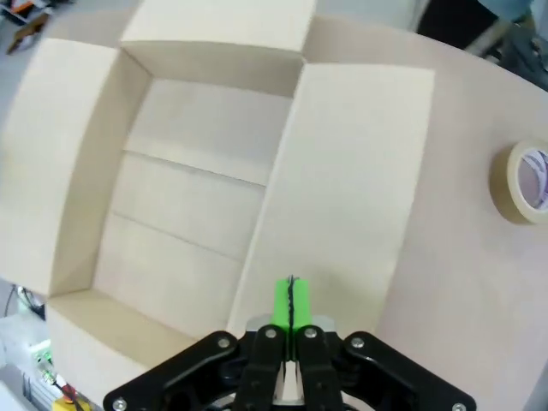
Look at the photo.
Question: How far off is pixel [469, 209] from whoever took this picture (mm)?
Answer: Approximately 334 mm.

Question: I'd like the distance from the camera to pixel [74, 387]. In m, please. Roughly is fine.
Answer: 0.31 m or so.

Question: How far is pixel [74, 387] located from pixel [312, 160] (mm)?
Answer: 430 mm or so.

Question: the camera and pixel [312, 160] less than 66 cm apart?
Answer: yes

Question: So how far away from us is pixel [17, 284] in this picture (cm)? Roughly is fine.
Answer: It's roughly 30 cm from the lens.

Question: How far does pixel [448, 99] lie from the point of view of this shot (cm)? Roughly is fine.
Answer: Estimated at 35 cm.

